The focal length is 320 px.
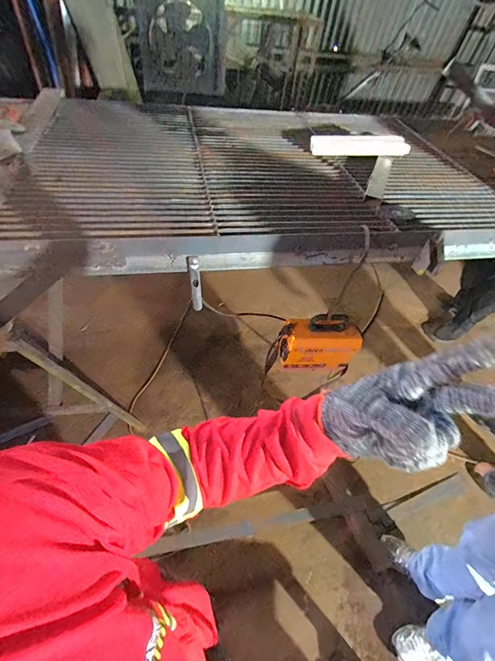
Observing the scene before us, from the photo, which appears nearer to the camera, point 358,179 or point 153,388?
point 358,179

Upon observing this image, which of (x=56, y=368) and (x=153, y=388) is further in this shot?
(x=153, y=388)

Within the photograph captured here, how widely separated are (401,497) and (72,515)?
160.4 cm

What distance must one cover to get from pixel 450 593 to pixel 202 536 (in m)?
0.906

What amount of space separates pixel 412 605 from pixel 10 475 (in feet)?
4.931

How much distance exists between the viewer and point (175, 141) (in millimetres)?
1110

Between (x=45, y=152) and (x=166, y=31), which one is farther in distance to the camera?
(x=166, y=31)

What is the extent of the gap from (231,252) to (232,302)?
4.597 feet

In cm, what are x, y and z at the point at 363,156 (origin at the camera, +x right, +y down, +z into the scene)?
(40.5, -60.5, 112.2)

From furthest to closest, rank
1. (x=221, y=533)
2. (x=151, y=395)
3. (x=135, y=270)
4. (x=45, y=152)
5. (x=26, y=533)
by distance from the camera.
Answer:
(x=151, y=395) → (x=221, y=533) → (x=45, y=152) → (x=135, y=270) → (x=26, y=533)

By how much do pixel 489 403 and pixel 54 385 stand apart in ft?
4.658

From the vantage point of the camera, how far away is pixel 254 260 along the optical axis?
82.6 centimetres

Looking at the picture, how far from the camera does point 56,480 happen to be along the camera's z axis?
227 millimetres

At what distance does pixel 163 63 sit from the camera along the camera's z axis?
2.172 meters

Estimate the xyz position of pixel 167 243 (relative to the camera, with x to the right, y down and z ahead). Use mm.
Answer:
(-191, -207, 768)

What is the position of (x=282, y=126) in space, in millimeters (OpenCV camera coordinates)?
(136, -795, 1253)

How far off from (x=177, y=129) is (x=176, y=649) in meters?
1.341

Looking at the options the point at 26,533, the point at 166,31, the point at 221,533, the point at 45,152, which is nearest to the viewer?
the point at 26,533

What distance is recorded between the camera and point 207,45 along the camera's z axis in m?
2.205

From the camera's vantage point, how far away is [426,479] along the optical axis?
1516mm

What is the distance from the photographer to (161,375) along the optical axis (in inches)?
69.56

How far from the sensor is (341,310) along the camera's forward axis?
7.517 ft

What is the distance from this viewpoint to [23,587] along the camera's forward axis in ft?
0.582
